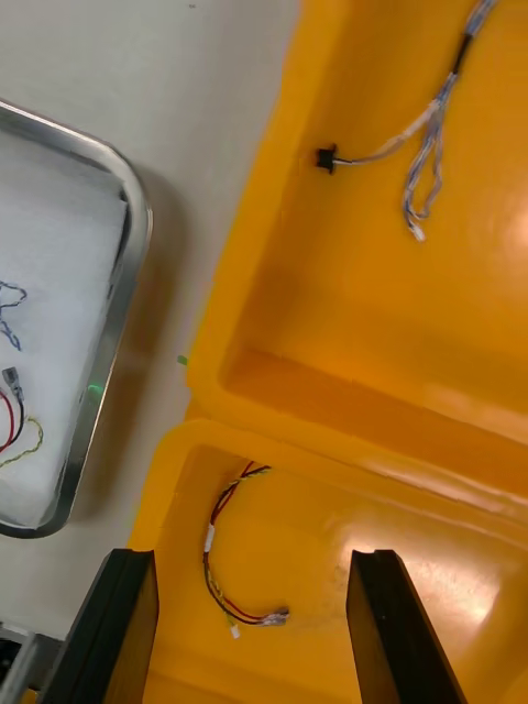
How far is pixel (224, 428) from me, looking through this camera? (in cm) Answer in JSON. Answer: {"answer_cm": 21.3}
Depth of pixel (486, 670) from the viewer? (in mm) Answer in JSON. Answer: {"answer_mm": 341}
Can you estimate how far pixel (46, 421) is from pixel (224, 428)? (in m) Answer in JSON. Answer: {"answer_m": 0.141}
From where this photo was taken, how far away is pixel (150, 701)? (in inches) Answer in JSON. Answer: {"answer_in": 13.8}
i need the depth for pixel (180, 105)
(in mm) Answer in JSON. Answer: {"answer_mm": 230}
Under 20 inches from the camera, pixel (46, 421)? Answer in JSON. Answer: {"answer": true}
